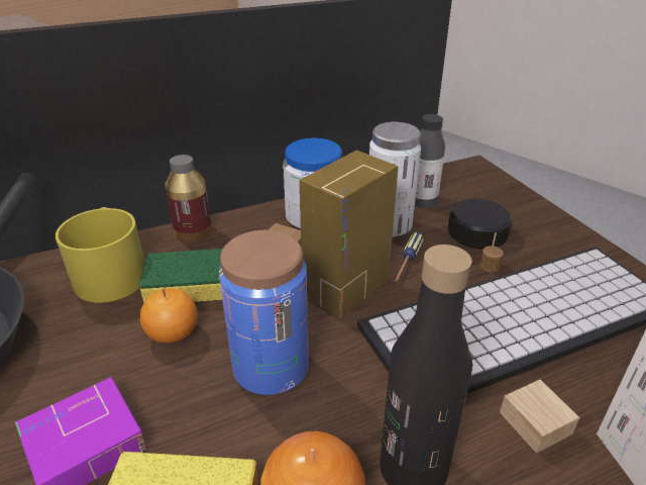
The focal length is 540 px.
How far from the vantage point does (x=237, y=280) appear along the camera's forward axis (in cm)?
46.5

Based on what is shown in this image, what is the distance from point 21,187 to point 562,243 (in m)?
0.754

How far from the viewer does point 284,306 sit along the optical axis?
479 millimetres

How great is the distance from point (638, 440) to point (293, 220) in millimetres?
491

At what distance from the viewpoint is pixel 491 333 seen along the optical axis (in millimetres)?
595

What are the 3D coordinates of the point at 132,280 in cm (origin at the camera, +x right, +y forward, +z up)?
(-23.3, 66.7, -4.6)

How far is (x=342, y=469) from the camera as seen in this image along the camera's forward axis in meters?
0.403

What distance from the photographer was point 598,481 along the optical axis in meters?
0.469

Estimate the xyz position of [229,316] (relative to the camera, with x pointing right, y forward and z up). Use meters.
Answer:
(-0.085, 0.498, -0.068)

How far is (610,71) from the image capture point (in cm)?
236.0

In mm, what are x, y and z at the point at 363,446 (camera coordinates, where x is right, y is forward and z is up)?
(37, 499, -187)

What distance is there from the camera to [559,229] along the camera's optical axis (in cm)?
78.7

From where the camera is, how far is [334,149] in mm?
752

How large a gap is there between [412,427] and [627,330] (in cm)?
34.8

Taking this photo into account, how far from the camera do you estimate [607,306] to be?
63.0cm

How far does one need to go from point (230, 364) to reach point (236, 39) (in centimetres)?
52.8
